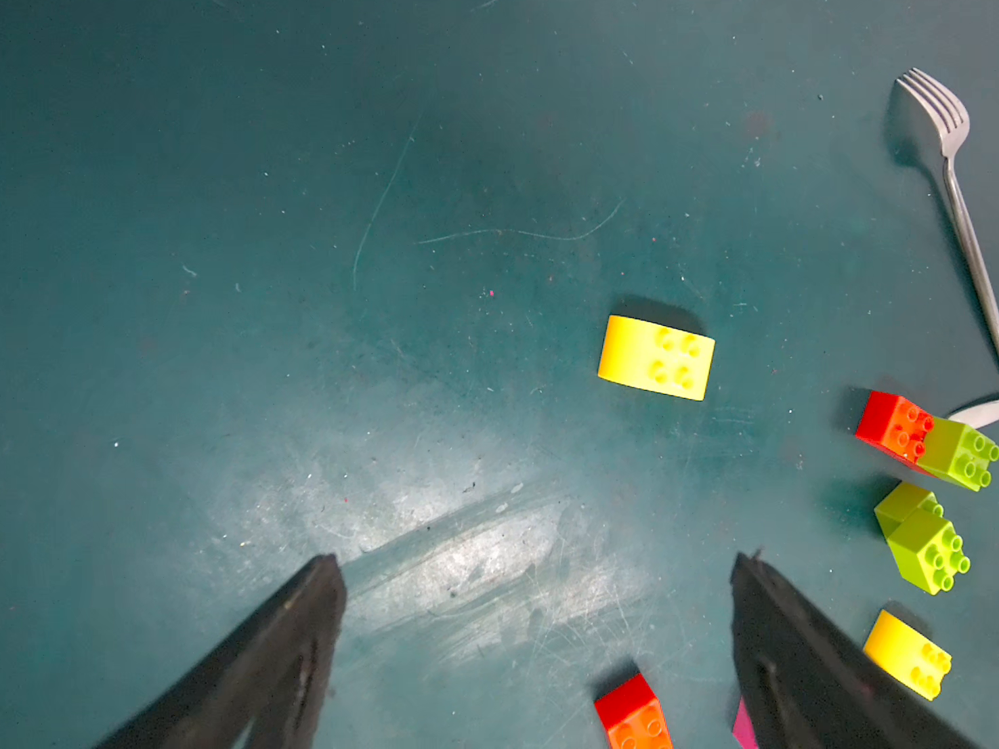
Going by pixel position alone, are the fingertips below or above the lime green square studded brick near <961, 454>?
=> Below.
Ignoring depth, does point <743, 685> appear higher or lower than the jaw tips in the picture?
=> Lower.
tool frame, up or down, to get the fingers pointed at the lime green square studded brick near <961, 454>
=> Down.
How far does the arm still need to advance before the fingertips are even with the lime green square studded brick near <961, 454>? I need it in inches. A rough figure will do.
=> 6 in.
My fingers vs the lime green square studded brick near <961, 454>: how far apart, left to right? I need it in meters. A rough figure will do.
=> Right 0.25 m.
